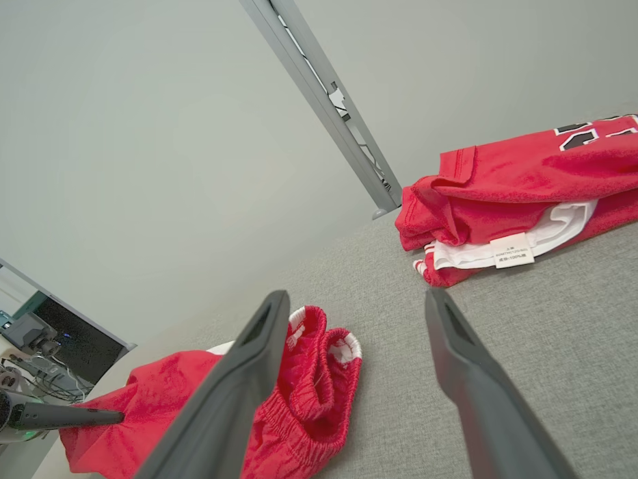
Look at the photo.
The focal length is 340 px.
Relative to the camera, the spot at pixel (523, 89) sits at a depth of 21.2 inches.
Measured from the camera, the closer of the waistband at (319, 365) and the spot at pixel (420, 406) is the spot at pixel (420, 406).
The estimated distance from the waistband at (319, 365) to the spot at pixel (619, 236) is 8.4 inches.
